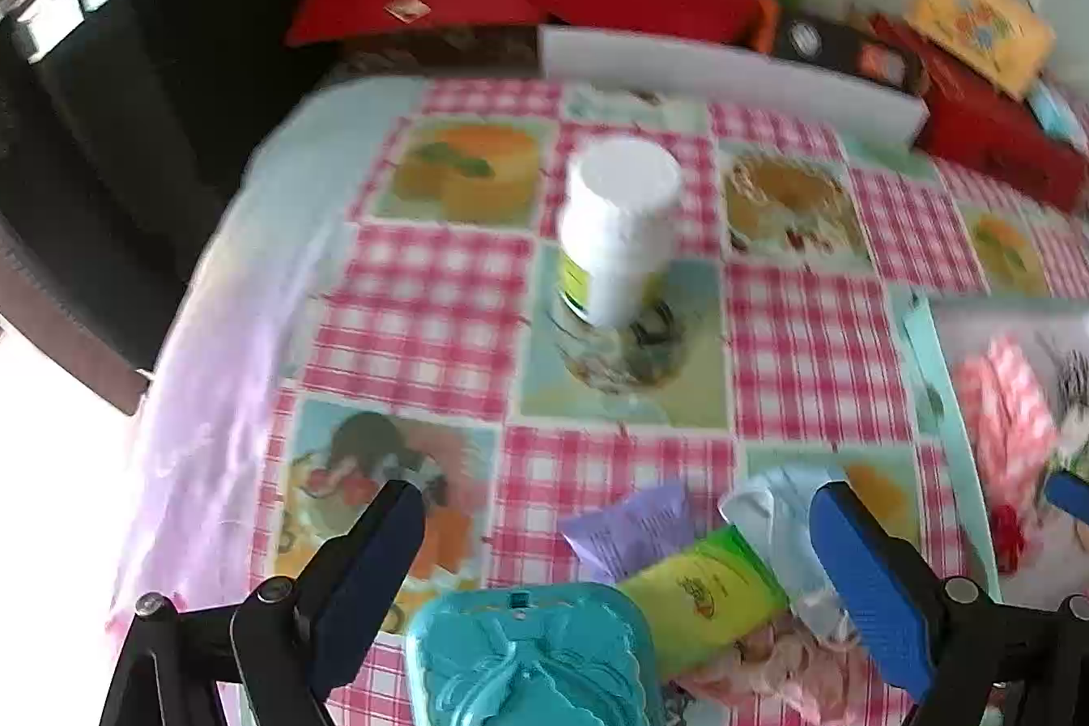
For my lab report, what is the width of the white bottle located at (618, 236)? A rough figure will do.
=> Approx. 6 cm
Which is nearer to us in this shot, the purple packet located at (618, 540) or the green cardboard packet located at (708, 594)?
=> The green cardboard packet
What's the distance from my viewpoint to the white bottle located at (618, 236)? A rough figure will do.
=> Approx. 22 cm
